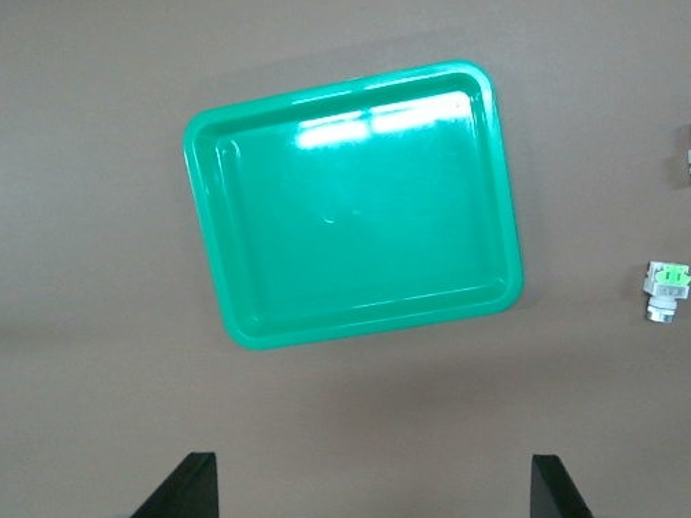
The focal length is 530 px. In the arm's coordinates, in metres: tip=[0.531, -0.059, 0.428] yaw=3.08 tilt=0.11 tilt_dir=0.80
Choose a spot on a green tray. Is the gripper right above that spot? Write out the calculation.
Green tray: pixel (355, 201)
Where the gripper would land: (429, 253)
Offset right in the image ≈ -0.082 m
Offset up in the image ≈ 0.059 m
Image right, in the arm's axes = (cos(yaw), sin(yaw)) = (cos(3.08), sin(3.08)) = (-0.998, 0.062)
Image up, in the arm's axes = (-sin(yaw), cos(yaw)) = (-0.062, -0.998)
Move = offset right * image right + offset up * image up = -0.082 * (-0.998, 0.062) + 0.059 * (-0.062, -0.998) = (0.078, -0.064) m
Goal = tip + move = (0.531, -0.059) + (0.078, -0.064) = (0.609, -0.123) m
Length of the move = sqrt(0.078^2 + (-0.064)^2) = 0.101 m
Lined up (within 0.02 m)? 0.101 >= 0.02, so no
